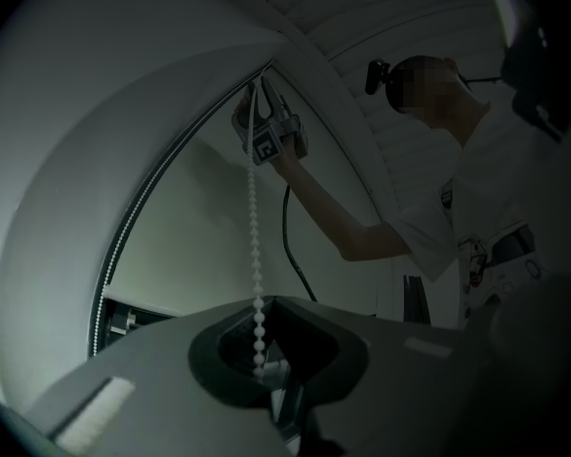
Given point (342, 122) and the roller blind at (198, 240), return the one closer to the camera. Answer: the roller blind at (198, 240)
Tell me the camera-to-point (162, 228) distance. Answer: 220 millimeters
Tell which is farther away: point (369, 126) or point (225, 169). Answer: point (369, 126)
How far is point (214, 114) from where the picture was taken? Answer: 345 millimeters
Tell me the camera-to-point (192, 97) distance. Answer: 297 millimeters
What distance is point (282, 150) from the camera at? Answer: 242 millimeters
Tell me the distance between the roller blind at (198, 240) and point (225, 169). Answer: 195 millimeters
